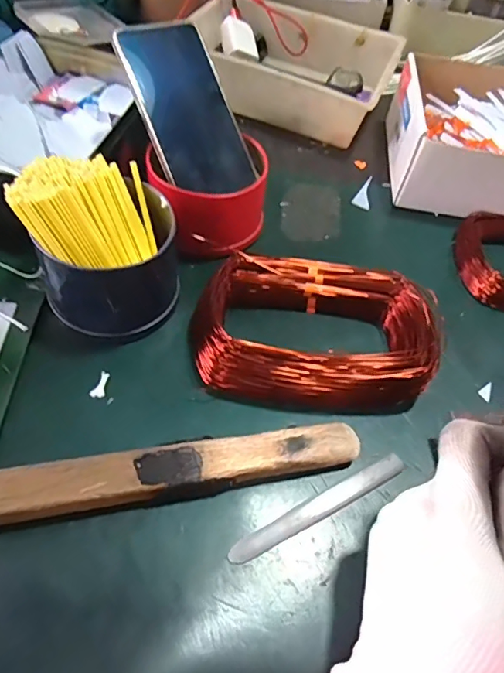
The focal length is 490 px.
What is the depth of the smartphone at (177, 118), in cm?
41.3
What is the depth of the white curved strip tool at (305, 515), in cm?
31.4
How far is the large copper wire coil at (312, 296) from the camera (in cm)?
37.4
